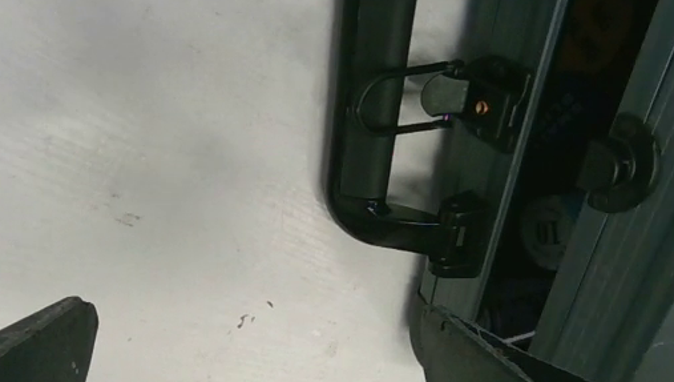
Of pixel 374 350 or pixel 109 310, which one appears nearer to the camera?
pixel 109 310

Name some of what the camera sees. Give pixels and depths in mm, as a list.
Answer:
- glossy black handle (366, 121): 233 mm

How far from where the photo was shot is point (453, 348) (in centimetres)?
12.0

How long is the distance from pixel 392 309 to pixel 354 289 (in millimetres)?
33

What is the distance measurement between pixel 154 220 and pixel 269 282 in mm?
68

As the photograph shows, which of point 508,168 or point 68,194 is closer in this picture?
point 68,194

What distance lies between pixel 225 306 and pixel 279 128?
9.1 cm

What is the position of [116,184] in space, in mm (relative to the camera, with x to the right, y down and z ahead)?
(-87, -3, 219)

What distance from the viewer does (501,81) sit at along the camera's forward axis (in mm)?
233

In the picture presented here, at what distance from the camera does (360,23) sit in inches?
8.64

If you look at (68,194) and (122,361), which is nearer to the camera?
(68,194)

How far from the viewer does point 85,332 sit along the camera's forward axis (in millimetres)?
135

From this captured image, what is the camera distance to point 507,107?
225 mm

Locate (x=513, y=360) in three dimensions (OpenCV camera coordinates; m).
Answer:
(0.031, 0.030, 0.103)

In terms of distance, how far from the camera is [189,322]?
0.266 metres

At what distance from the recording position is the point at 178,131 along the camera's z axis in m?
0.222

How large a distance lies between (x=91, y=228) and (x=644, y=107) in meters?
0.200

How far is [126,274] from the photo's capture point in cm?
23.9
